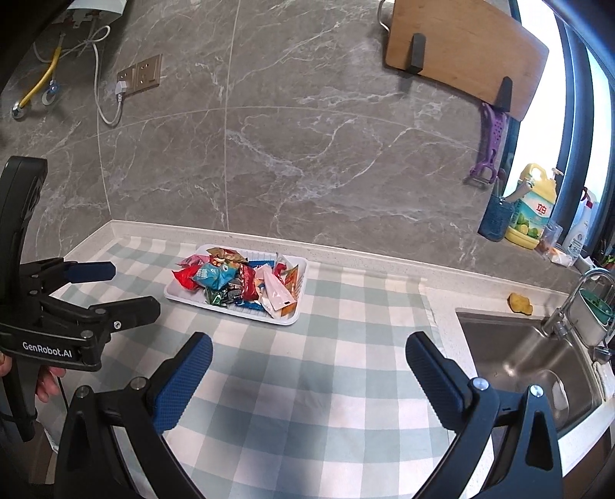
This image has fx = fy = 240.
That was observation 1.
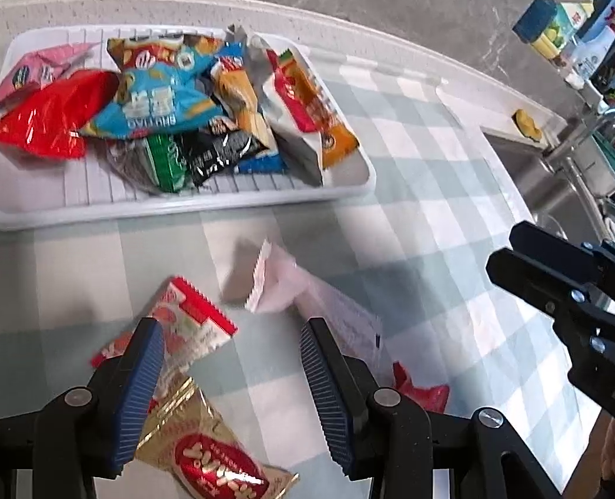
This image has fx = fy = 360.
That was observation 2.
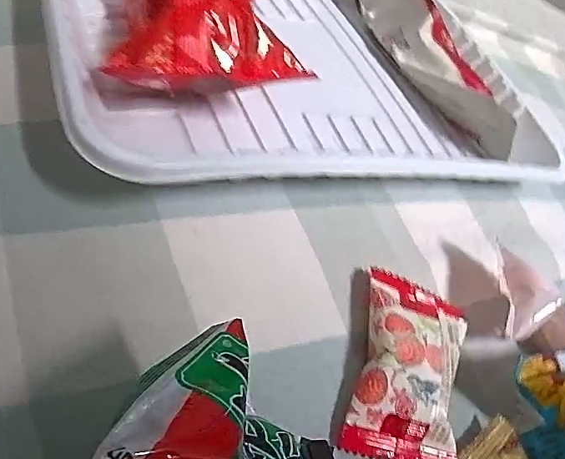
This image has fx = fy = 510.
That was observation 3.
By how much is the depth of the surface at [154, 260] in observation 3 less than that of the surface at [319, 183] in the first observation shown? 0.297 m
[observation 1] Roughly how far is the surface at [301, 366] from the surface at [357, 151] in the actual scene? About 0.400 m
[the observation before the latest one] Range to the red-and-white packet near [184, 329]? About 0.175 m
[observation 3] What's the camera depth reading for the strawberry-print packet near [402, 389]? About 0.156 m
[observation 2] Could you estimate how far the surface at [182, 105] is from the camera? About 0.173 m
